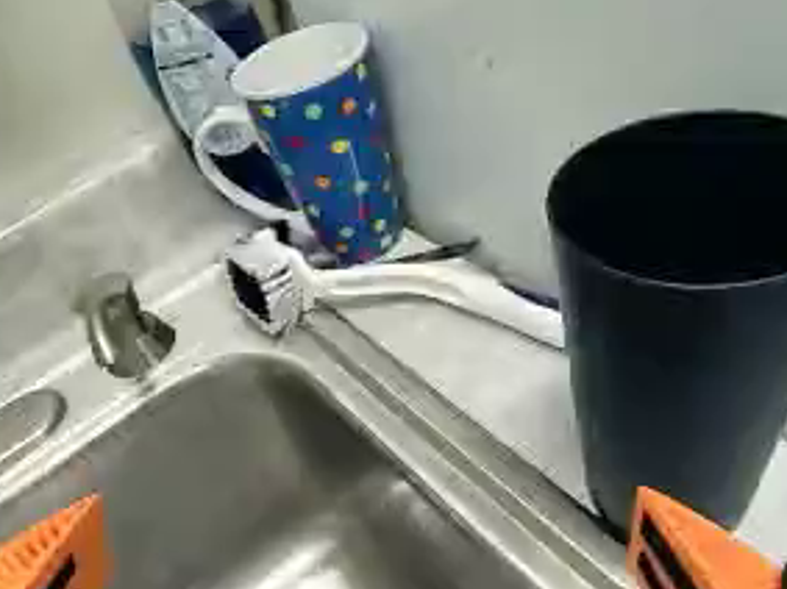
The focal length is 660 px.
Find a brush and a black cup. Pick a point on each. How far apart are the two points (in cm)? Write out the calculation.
Brush: pixel (276, 287), depth ≈ 43.2 cm
Black cup: pixel (710, 231), depth ≈ 24.3 cm
Gap across the image ≈ 18.3 cm
Depth gap = 43.2 - 24.3 = 18.9 cm
Distance = √(gap across the image² + depth gap²) = √(18.3² + 18.9²) = 26.3 cm
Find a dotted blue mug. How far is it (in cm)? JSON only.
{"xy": [310, 87], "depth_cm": 38.0}
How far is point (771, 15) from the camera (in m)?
0.21
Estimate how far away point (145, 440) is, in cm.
46.5
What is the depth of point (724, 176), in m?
0.23
